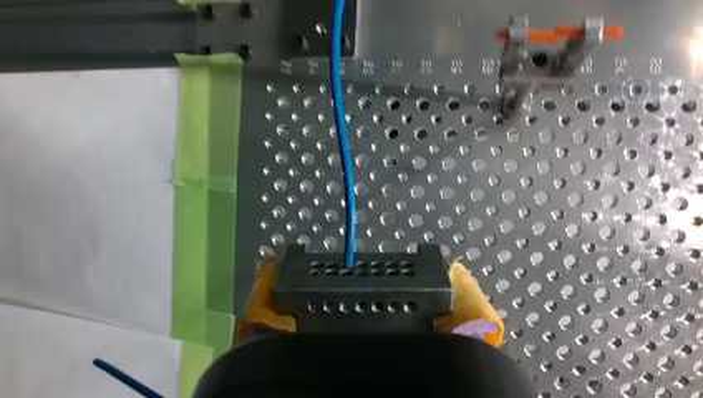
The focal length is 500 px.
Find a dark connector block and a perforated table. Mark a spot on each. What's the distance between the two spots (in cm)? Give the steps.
Dark connector block: at (332, 287), depth ≈ 11.7 cm
Perforated table: at (465, 206), depth ≈ 33.8 cm
Gap in the image plane ≈ 8.3 cm
Depth gap = 33.8 - 11.7 = 22.1 cm
Distance = √(gap in the image plane² + depth gap²) = √(8.3² + 22.1²) = 23.6 cm
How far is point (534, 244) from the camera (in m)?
0.327
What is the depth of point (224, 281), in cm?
37.6
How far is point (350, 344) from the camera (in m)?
0.083
